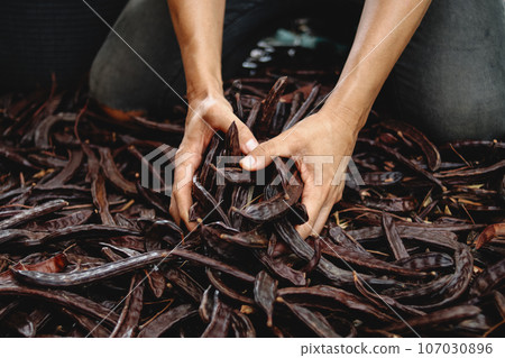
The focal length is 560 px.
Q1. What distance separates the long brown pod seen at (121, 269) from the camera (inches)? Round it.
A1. 23

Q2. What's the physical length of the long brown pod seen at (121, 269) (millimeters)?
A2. 240

